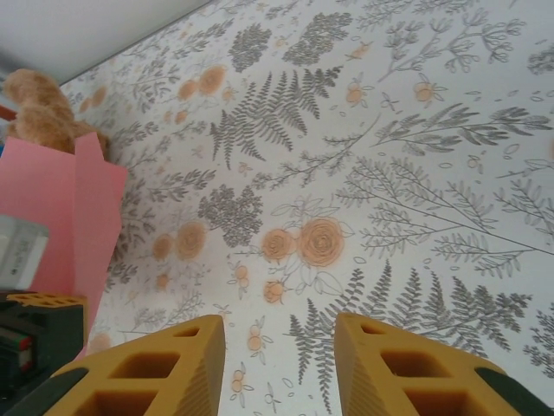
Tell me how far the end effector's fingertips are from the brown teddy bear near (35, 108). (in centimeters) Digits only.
43.1
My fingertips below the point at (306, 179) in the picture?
yes
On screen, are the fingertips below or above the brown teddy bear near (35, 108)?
below
